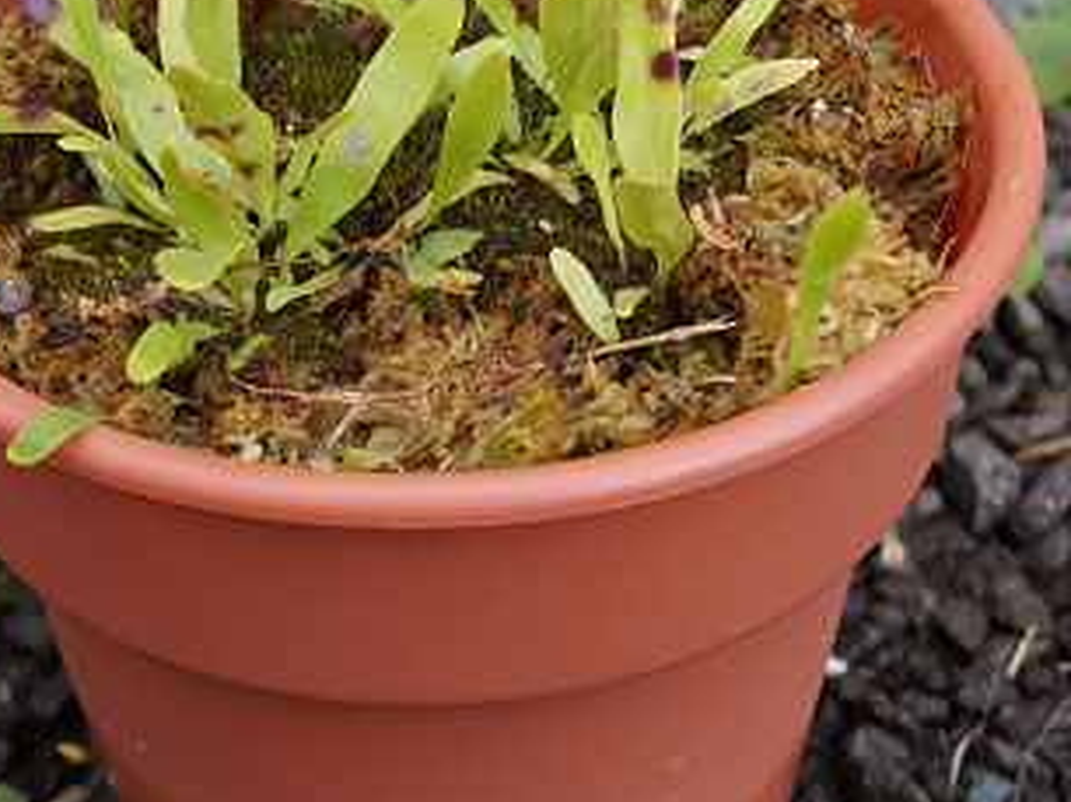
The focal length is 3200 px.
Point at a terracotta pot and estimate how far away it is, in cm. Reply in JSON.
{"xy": [467, 618], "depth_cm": 38.9}
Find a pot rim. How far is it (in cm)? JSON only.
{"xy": [474, 485], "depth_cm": 37.2}
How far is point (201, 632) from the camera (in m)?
0.40
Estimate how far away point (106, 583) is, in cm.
40.5
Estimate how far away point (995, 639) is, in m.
0.52
